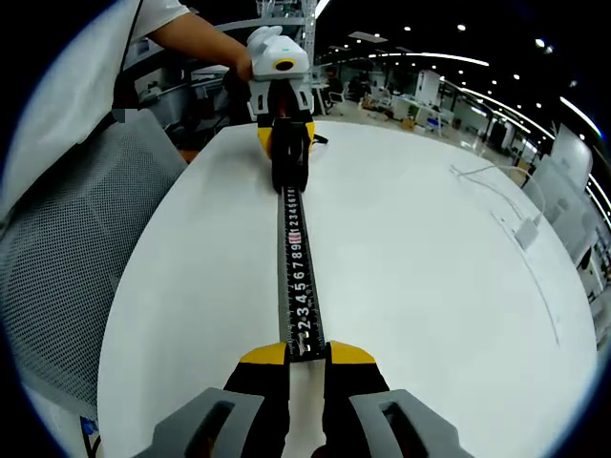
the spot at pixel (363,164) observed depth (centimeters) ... 31.2
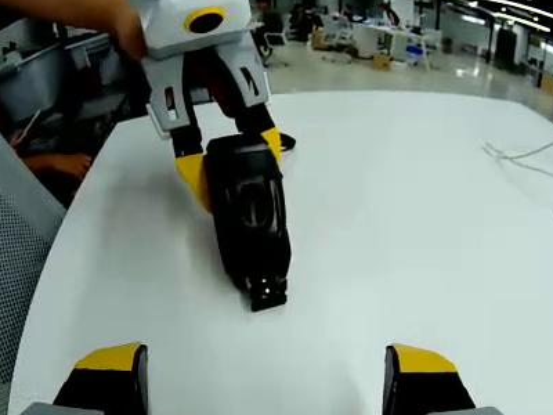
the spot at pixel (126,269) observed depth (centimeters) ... 20.3
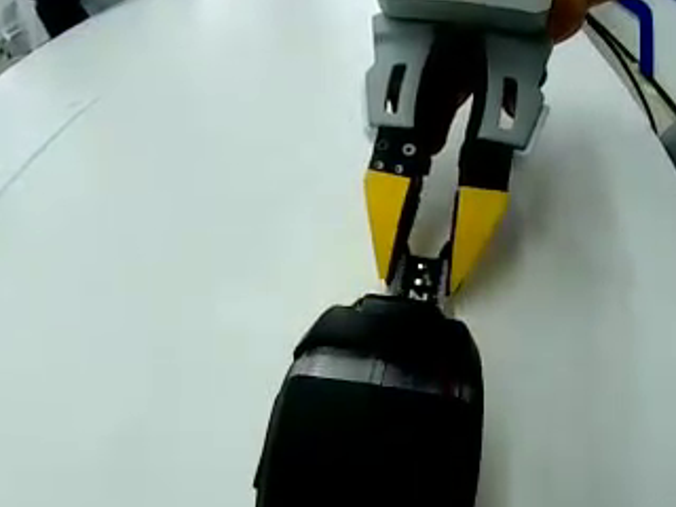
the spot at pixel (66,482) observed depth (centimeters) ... 15.0
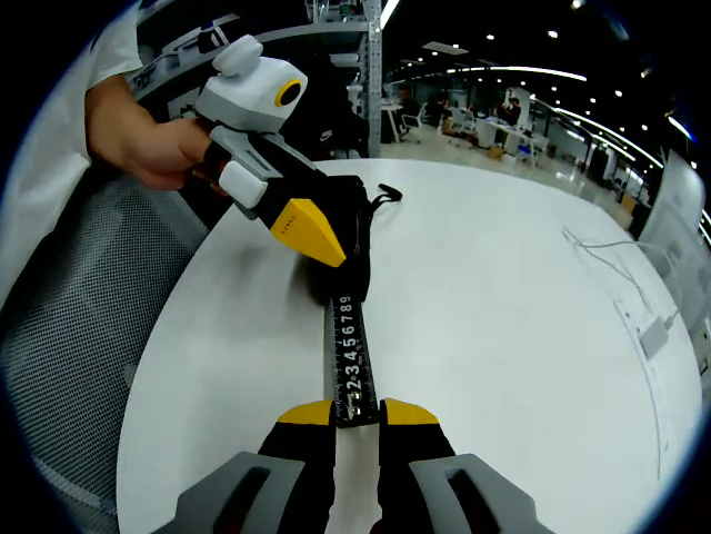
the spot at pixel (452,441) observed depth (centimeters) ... 11.4
